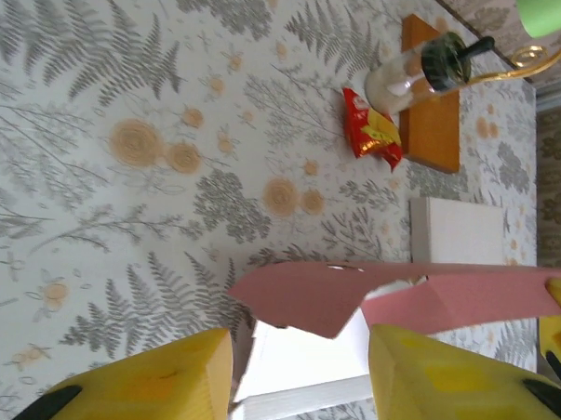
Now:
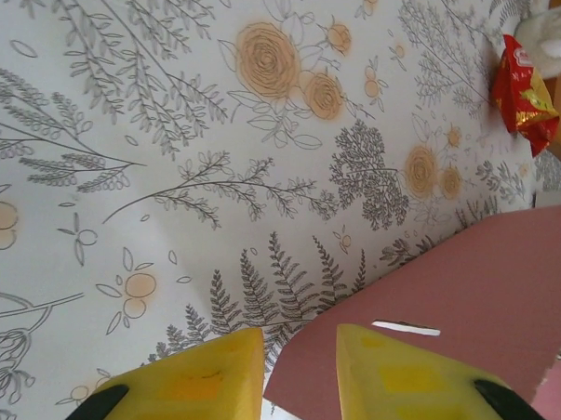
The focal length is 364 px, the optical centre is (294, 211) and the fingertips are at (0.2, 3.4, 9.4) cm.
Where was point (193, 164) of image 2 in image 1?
[86, 214]
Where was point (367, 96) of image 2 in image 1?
[222, 151]
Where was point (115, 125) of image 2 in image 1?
[32, 198]
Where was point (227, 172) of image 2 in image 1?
[112, 216]
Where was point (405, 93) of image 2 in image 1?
[257, 144]
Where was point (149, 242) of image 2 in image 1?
[59, 265]
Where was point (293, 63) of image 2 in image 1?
[156, 141]
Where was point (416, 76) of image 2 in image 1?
[266, 130]
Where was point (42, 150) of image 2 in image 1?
out of view
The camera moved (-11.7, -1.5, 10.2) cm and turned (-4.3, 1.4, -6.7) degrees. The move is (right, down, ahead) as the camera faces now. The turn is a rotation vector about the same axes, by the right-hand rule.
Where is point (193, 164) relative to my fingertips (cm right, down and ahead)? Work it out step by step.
Same point in image 1: (86, 214)
Lens distortion: small
Corrected for the turn = (86, 214) rotated by (4.3, -1.4, 6.7) degrees = (76, 161)
Shift in x = 76 - 193 = -117 px
Pixels from centre = 76 - 294 = -218 px
Depth = (focal length * move right - pixels from centre * move ahead) / shift = (364 * (-11.7) - (-218) * 10.2) / (-117) = (-4258.8 - (-2223.6)) / (-117) = -2035.2 / (-117) = 17.4 cm
Right of the camera = (x - centre x) * depth / focal length = (193 - 294) * 17.4 / 364 = -4.8 cm
Down from the camera = (y - centre y) * depth / focal length = (164 - 211) * 17.4 / 364 = -2.2 cm
From the fingertips = (right, down, depth) - fingertips = (-4.8, -2.2, 17.4) - (0.2, 3.4, 9.4) = (-5.0, -5.6, 8.0) cm
Between the fingers? no
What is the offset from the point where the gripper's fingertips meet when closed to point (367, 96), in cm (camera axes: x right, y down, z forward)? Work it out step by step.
Same point in image 1: (222, 151)
Lens distortion: small
Corrected for the turn = (222, 151) rotated by (4.3, -1.4, 6.7) degrees = (221, 113)
Shift in x = 221 - 367 = -146 px
Pixels from centre = 221 - 294 = -73 px
Depth = (focal length * move right - pixels from centre * move ahead) / shift = (364 * (-11.7) - (-73) * 10.2) / (-146) = (-4258.8 - (-744.6)) / (-146) = -3514.2 / (-146) = 24.1 cm
Right of the camera = (x - centre x) * depth / focal length = (367 - 294) * 24.1 / 364 = 4.8 cm
Down from the camera = (y - centre y) * depth / focal length = (96 - 211) * 24.1 / 364 = -7.6 cm
From the fingertips = (right, down, depth) - fingertips = (4.8, -7.6, 24.1) - (0.2, 3.4, 9.4) = (4.6, -11.0, 14.7) cm
Between the fingers? no
